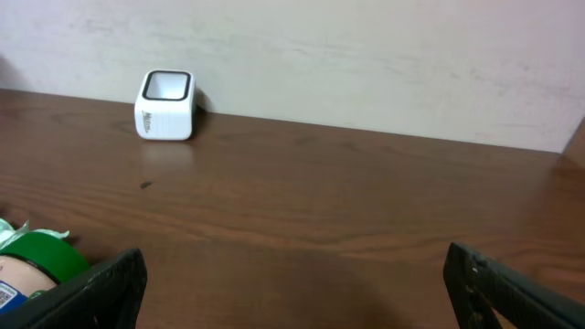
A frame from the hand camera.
fingertips to the jar at column 41, row 261: 20.9 cm
